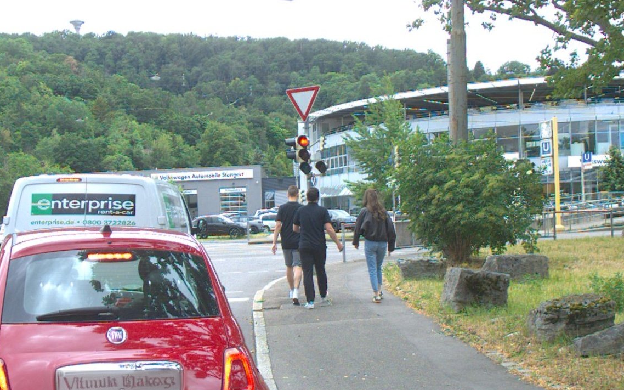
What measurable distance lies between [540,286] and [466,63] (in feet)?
29.2

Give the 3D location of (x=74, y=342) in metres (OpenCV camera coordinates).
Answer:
(-1.09, 0.65, 4.00)

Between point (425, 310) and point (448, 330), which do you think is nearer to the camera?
point (448, 330)

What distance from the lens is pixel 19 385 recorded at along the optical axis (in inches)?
151

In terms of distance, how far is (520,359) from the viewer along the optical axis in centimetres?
858

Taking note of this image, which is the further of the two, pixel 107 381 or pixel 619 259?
pixel 619 259

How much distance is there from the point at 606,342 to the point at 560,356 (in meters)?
0.43

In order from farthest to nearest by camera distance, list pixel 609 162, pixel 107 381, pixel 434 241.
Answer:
pixel 609 162 > pixel 434 241 > pixel 107 381

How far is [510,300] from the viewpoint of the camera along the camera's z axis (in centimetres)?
1124

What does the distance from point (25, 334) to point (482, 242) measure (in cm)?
1539

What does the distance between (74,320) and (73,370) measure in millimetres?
223

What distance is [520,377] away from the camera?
7858mm

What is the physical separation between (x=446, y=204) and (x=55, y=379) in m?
14.7

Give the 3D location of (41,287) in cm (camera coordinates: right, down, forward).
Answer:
(-136, 44, 437)

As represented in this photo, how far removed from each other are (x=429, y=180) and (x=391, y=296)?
5099 millimetres

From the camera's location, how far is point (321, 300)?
13855 mm

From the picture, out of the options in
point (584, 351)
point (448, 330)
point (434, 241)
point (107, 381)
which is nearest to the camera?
point (107, 381)

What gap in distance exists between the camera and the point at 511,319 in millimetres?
10198

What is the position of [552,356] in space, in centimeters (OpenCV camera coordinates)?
(225, 144, 838)

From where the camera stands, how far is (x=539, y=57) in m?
25.5

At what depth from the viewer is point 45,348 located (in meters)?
3.95

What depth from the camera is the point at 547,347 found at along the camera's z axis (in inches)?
348

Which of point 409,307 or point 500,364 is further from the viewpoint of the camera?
point 409,307
